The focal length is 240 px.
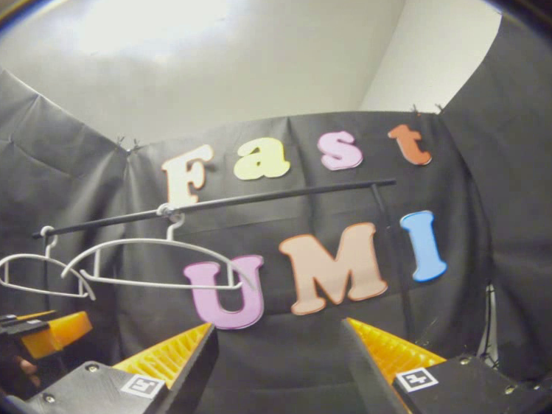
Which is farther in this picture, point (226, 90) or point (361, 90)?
point (361, 90)

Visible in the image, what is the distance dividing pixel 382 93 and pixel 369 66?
379 millimetres

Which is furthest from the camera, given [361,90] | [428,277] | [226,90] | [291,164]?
[361,90]

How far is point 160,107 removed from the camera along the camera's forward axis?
73.29 inches

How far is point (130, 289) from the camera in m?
0.793

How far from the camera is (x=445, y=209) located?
857 mm

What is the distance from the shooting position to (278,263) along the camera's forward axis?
831mm

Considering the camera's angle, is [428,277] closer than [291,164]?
Yes

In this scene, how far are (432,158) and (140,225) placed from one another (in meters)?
1.415

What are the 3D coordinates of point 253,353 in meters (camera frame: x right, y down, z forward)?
(-0.083, 0.595, 0.692)

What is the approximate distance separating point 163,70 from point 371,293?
218.7 cm

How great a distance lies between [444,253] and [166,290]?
1136 millimetres

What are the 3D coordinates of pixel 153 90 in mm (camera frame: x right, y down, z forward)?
(-1058, -1193, 1635)

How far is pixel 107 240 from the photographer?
2.448 ft

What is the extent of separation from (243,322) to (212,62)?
205.5 cm

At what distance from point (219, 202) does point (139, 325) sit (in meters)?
0.719

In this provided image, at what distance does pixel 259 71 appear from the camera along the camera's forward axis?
1.788 m

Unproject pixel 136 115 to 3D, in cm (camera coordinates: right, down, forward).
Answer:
(-131.9, -103.2, 182.3)

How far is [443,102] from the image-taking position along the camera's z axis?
1089 millimetres

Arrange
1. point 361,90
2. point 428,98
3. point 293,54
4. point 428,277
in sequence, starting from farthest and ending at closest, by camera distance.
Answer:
point 361,90
point 293,54
point 428,98
point 428,277

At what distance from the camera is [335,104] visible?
2383mm

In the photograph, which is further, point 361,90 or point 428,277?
point 361,90

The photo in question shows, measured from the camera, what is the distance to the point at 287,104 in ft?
7.543
